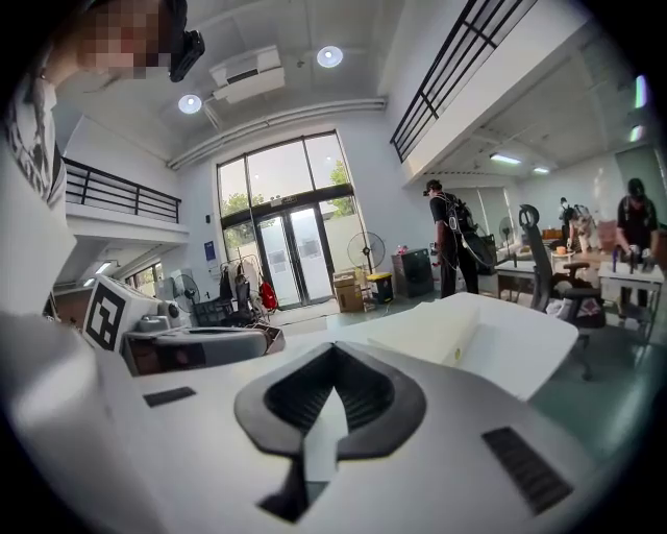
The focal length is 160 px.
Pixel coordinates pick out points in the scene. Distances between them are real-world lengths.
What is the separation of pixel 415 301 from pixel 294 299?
2656 mm

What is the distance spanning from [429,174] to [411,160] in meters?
1.156

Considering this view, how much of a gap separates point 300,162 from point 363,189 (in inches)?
70.09

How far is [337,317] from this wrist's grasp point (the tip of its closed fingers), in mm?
2748

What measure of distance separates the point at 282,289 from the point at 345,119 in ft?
15.633

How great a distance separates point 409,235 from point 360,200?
1.380 meters

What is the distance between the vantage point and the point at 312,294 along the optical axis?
3.695 meters

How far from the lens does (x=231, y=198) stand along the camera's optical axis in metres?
3.555

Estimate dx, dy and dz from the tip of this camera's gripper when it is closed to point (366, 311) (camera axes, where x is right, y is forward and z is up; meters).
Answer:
(0.598, 2.567, -0.806)

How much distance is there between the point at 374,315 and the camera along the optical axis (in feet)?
8.007

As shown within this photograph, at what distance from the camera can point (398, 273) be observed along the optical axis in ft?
9.591

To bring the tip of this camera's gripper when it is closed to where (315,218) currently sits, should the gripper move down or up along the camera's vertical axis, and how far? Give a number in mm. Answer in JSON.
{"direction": "up", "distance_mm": 1113}

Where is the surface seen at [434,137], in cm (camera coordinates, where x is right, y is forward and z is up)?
(162.9, 185.4, 202.6)

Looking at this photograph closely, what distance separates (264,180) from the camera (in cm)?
357.0

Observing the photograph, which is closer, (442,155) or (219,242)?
(442,155)

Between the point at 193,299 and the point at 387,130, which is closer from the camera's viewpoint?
the point at 193,299

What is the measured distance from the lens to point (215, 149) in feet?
9.721

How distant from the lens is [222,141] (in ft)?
9.427

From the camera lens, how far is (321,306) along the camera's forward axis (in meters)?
3.445

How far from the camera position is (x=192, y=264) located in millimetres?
3219

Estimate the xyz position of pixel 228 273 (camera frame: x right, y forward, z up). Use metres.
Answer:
(-2.251, 3.023, -0.237)

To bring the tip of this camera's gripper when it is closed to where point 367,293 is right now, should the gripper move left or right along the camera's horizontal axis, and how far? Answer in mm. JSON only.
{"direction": "right", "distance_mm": 664}

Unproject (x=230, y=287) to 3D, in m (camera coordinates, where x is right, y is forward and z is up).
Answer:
(-2.209, 3.025, -0.531)

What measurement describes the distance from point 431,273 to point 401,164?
2.471 m
